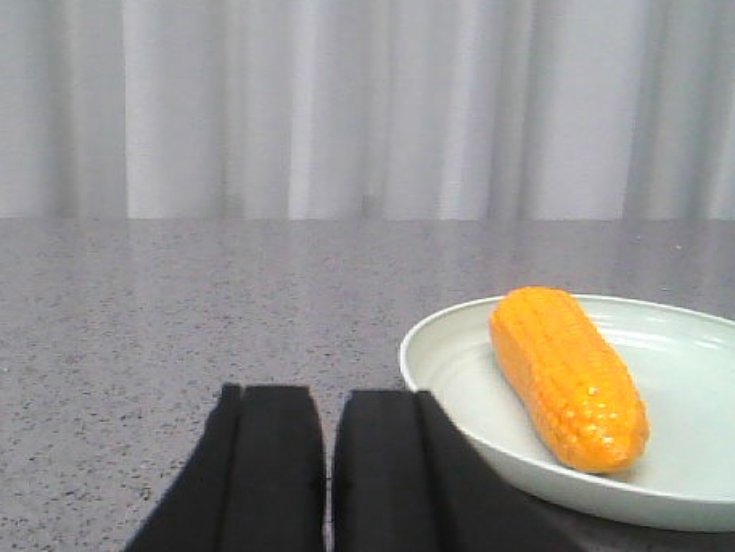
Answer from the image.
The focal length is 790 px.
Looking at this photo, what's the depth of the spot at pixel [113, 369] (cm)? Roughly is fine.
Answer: It's about 41 cm away.
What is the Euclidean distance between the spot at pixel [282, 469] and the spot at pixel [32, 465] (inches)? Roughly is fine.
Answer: About 10 in, straight-line.
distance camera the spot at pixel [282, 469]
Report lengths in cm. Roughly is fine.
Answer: Looks like 9 cm.
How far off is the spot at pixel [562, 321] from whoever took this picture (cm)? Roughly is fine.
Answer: Estimated at 36 cm.
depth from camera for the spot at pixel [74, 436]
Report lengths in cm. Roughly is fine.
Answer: 34 cm.
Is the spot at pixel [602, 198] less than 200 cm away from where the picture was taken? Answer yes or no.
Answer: Yes
